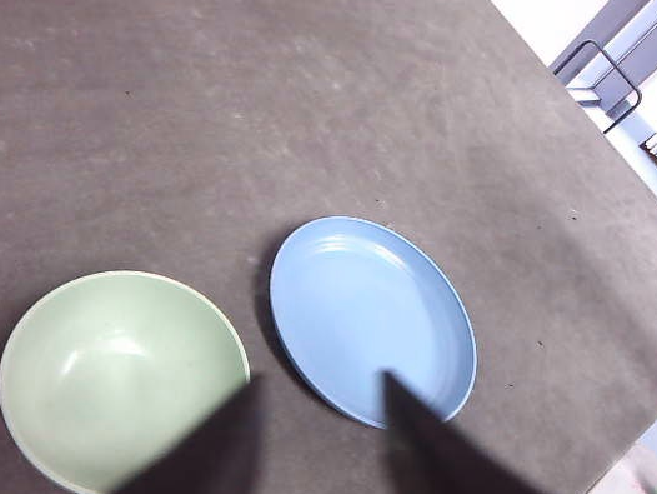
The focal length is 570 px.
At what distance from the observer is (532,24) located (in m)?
1.426

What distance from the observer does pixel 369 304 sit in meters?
0.500

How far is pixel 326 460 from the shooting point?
0.405m

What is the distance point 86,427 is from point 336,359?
0.617ft

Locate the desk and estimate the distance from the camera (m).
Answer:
(166, 100), 0.541 m

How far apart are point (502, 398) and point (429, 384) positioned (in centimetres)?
9.2

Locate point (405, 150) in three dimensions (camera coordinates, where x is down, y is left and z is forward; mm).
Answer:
(-116, -93, 686)

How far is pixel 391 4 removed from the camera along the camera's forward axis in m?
0.905

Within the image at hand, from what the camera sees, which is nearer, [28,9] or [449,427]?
[449,427]

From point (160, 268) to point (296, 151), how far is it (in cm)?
21.7

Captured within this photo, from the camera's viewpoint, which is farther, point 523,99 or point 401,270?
point 523,99

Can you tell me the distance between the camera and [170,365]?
391mm

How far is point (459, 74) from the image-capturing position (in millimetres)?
878

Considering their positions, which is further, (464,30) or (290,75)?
(464,30)

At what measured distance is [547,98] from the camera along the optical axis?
0.986m

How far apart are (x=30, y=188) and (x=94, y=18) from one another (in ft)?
0.748

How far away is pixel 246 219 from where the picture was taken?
502 millimetres

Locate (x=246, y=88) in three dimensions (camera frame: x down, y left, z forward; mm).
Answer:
(-170, 88, 609)
